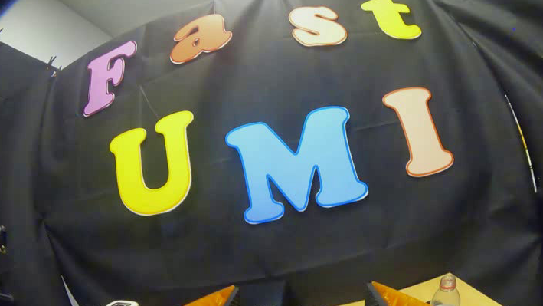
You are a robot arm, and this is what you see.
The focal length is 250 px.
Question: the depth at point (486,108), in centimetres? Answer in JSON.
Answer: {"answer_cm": 56.0}

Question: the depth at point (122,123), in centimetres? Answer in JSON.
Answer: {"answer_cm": 71.7}

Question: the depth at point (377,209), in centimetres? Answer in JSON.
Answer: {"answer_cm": 58.1}

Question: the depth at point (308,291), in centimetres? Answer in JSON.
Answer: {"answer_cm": 57.4}

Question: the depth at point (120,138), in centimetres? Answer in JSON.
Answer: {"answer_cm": 70.0}

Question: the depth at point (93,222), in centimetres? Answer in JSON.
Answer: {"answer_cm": 62.0}

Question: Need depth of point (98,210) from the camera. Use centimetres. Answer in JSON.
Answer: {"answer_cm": 63.9}

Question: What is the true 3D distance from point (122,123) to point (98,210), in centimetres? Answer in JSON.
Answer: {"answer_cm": 33.3}

